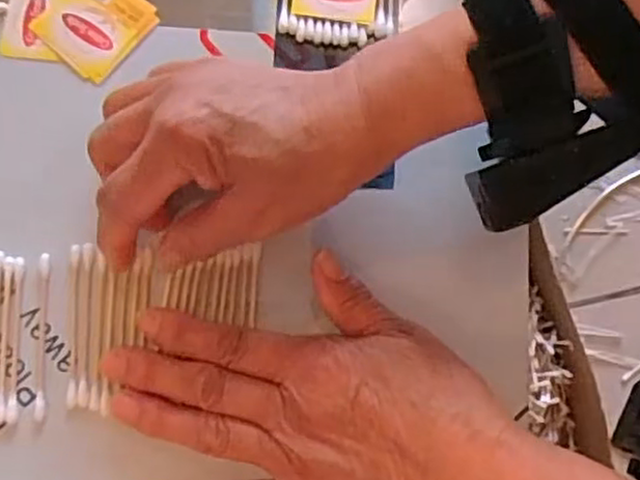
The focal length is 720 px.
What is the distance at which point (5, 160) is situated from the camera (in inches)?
13.44

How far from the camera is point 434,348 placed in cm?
30.1

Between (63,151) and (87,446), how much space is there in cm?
13.5

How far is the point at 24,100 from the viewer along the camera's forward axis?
0.346 meters

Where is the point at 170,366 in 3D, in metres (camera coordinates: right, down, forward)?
(-0.064, 0.054, 0.311)

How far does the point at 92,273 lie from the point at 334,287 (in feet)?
0.361

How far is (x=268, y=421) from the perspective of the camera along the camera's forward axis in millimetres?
300

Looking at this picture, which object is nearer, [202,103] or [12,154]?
[202,103]

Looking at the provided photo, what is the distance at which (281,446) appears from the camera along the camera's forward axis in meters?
0.297

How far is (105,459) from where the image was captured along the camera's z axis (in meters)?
0.317

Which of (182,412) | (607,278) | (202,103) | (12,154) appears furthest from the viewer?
(607,278)

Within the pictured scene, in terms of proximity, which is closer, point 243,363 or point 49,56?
point 243,363

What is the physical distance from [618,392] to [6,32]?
675 millimetres

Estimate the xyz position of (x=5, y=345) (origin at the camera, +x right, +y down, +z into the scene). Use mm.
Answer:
(-140, 47, 326)

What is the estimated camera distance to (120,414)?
310 millimetres

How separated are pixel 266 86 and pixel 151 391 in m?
0.137

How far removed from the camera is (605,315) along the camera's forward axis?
2.541ft

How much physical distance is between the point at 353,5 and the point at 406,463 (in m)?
0.214

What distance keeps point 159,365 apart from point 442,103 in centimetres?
16.1

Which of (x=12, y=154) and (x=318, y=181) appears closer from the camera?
(x=318, y=181)

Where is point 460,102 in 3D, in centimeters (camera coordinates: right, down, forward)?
(5.3, -5.2, 27.1)

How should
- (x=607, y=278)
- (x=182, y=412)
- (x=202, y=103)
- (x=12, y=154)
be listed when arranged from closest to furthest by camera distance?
(x=202, y=103), (x=182, y=412), (x=12, y=154), (x=607, y=278)

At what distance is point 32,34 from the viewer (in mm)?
350
